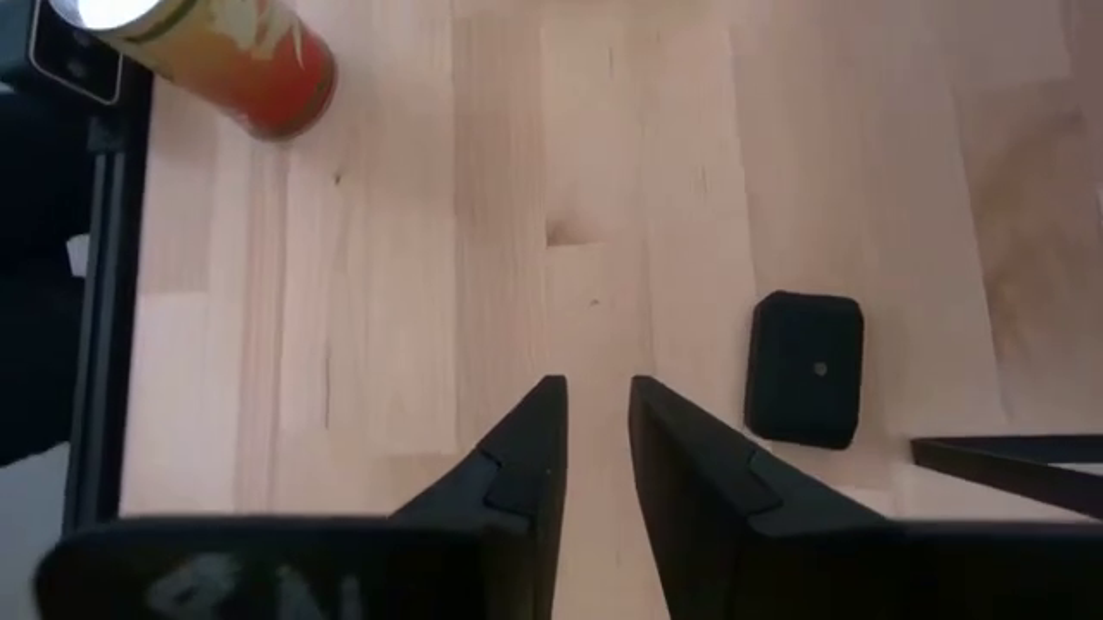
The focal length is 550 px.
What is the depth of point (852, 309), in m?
0.225
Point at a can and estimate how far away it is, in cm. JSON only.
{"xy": [235, 49], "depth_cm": 24.3}
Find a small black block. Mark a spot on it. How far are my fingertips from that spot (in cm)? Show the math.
Where the fingertips would meet: at (602, 403), depth ≈ 10.9 cm
Small black block: at (802, 402), depth ≈ 22.0 cm
Ahead = object depth − fingertip depth = 22.0 − 10.9 = 11.1 cm
Right of the fingertips ≈ 9.1 cm
Down from the fingertips ≈ 1.9 cm
Straight-line distance = √(ahead² + right² + down²) = √(11.1² + 9.1² + 1.9²) = 14.5 cm
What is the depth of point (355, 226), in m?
0.290
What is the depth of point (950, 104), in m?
0.250
